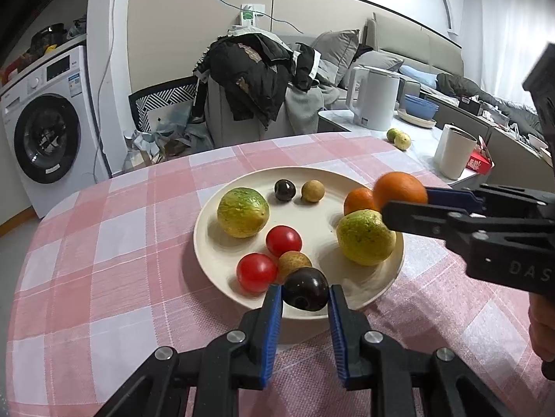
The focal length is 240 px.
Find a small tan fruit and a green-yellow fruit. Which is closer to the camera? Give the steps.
Small tan fruit: at (312, 191), depth ≈ 27.4 cm
Green-yellow fruit: at (242, 212), depth ≈ 21.0 cm
Compare the depths: 21.0 < 27.4
Closer: green-yellow fruit
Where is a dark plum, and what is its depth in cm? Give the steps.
Position in the image: (304, 288)
Edge pixels: (305, 266), (305, 310)
Apparent span = 310 - 266 = 44 px
Actual span ≈ 2.5 cm
Distance from the camera = focal length · actual span / apparent span = 240 · 2.5 / 44 = 13.6 cm
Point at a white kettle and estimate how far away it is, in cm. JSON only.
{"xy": [376, 98], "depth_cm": 70.4}
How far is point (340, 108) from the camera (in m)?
1.210
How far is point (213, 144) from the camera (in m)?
1.331
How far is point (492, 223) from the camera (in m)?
0.096
